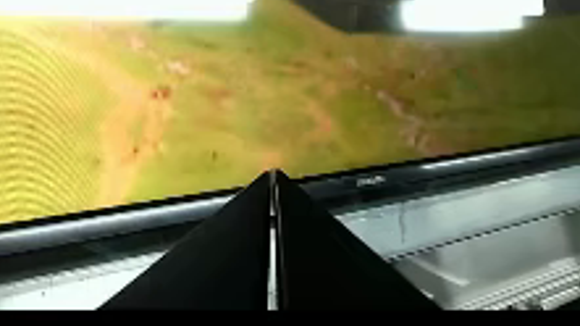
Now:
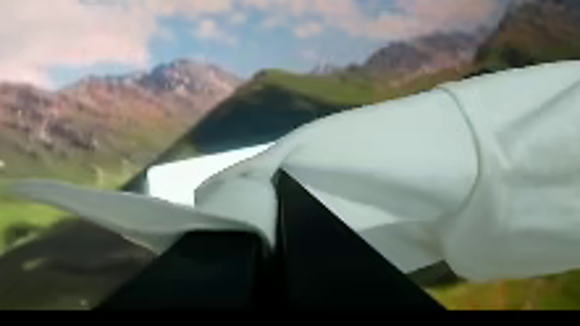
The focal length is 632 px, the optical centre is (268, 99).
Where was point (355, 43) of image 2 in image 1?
out of view
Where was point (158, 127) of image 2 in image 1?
out of view
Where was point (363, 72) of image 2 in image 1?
out of view
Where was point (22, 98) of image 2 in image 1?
out of view
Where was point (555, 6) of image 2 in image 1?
out of view
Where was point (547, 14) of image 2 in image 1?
out of view
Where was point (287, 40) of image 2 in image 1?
out of view
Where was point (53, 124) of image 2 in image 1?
out of view
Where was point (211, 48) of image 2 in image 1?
out of view
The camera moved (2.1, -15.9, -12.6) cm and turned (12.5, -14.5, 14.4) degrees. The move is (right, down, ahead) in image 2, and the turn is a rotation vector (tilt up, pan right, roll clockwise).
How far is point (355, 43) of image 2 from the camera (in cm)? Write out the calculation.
Same point in image 1: out of view, so can't triangulate
Estimated depth ≈ 68.7 cm
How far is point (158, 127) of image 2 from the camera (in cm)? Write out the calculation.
Same point in image 1: out of view, so can't triangulate
Estimated depth ≈ 59.3 cm
